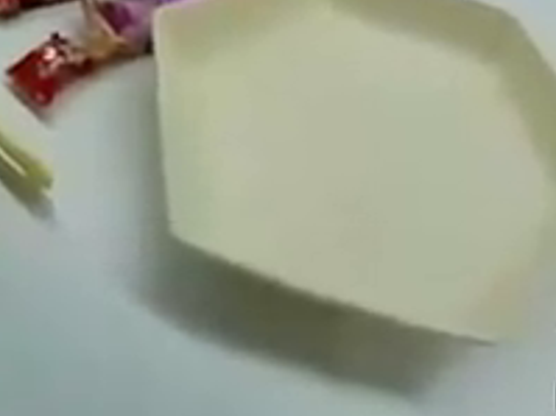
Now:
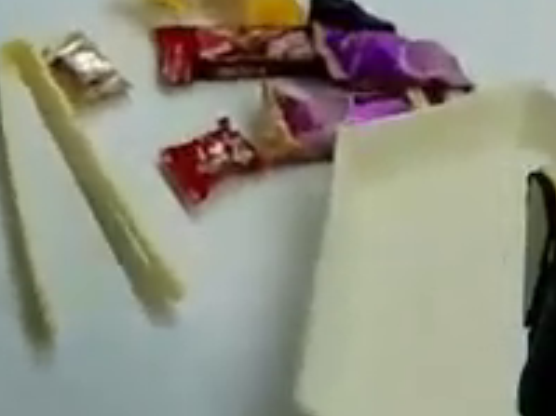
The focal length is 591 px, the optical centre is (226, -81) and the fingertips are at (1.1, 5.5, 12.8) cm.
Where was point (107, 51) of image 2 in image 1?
out of view
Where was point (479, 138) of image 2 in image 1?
[287, 5]
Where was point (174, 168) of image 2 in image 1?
[19, 82]
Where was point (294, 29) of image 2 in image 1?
out of view
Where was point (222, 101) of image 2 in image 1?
[50, 21]
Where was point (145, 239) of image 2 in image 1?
[10, 146]
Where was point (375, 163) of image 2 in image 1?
[194, 38]
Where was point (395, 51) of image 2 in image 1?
out of view
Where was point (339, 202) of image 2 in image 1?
[166, 74]
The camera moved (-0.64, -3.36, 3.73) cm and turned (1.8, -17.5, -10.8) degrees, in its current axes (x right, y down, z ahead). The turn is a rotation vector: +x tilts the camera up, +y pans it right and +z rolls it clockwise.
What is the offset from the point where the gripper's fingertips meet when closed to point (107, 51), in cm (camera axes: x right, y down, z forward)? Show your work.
Match in image 1: out of view, so can't triangulate
Depth ≈ 28.6 cm
Right of the camera ≈ -6.0 cm
Down from the camera ≈ 6.6 cm
Offset = (right, down, depth) − fingertips = (-6.0, 6.6, 28.6) − (1.1, 5.5, 12.8) = (-7.1, 1.1, 15.8) cm
Between the fingers? no
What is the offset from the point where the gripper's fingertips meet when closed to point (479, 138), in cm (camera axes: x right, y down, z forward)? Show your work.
Match in image 1: (287, 5)
Lens distortion: too large to triangulate
Depth ≈ 24.7 cm
Right of the camera ≈ 11.9 cm
Down from the camera ≈ 10.3 cm
Offset = (right, down, depth) − fingertips = (11.9, 10.3, 24.7) − (1.1, 5.5, 12.8) = (10.8, 4.8, 11.9) cm
Between the fingers? no
